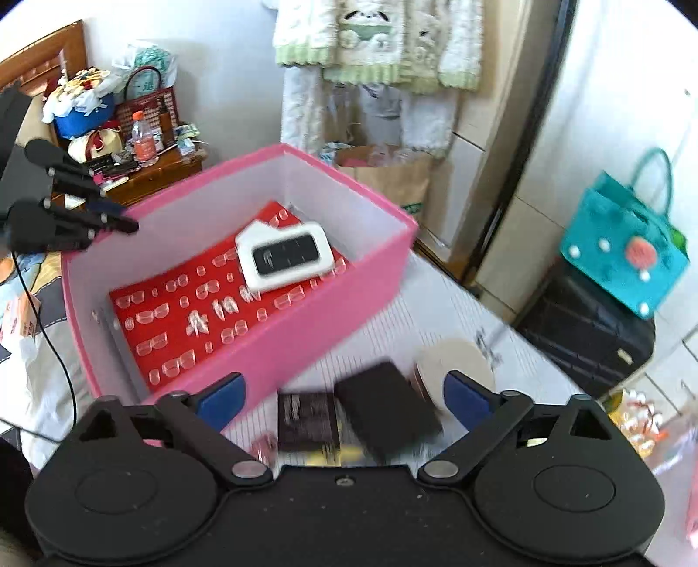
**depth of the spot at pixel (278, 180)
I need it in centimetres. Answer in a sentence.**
Seen from the camera, the spot at pixel (278, 180) lies at a depth of 38.3 centimeters.

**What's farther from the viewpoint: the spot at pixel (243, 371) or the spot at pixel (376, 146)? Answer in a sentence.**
Given the spot at pixel (243, 371) and the spot at pixel (376, 146), the farther one from the lens is the spot at pixel (376, 146).

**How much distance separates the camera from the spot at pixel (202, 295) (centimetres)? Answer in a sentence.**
The distance between the camera and the spot at pixel (202, 295) comes out to 32.1 centimeters.

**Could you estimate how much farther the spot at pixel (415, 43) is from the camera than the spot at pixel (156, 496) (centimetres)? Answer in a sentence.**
The range offset of the spot at pixel (415, 43) beyond the spot at pixel (156, 496) is 55.0 centimeters.

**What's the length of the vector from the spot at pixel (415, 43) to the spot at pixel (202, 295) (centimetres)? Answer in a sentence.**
The spot at pixel (415, 43) and the spot at pixel (202, 295) are 76.0 centimeters apart.

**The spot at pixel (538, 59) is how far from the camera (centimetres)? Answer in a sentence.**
From the viewpoint of this photo, the spot at pixel (538, 59) is 64.6 centimeters away.

